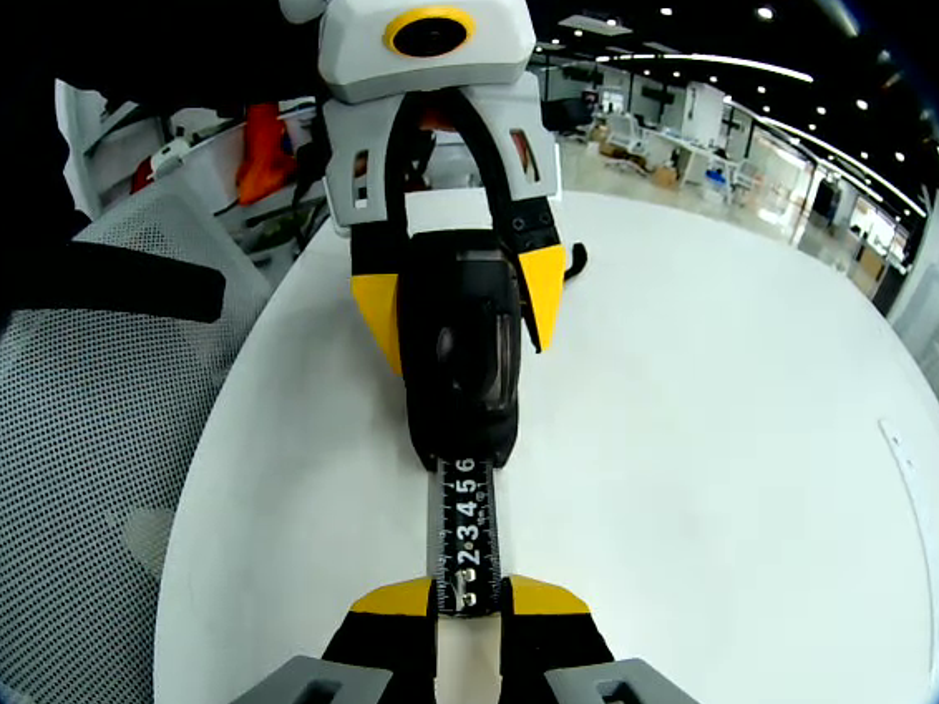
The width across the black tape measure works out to 0.8 inches.
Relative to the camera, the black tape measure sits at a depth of 4.5 inches.
